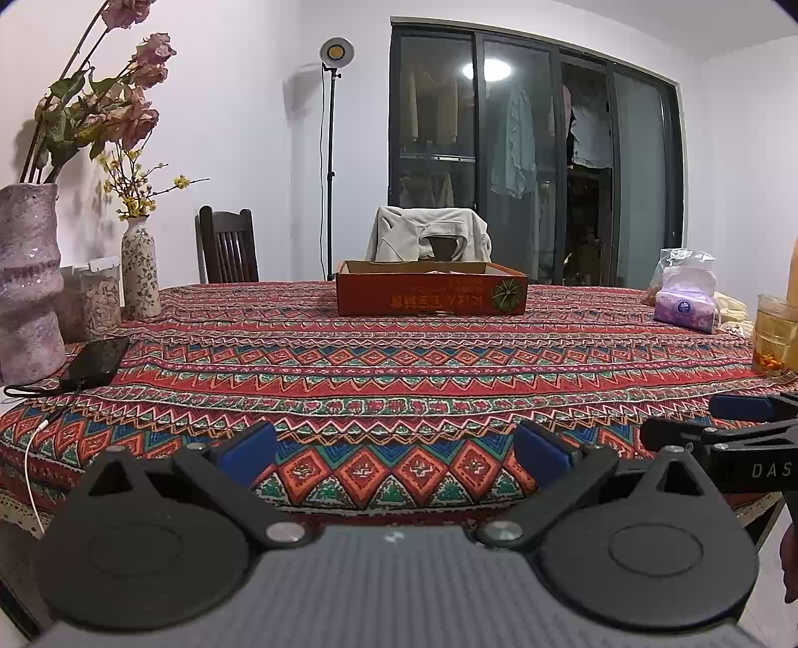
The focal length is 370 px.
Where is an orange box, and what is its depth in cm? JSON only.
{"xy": [369, 286], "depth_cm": 58.3}
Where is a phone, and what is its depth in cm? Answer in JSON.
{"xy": [95, 365], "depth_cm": 32.4}
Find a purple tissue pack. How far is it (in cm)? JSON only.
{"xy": [686, 302], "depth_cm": 55.1}
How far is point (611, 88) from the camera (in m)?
1.952
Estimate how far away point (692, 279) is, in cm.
56.3
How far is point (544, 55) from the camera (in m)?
1.922
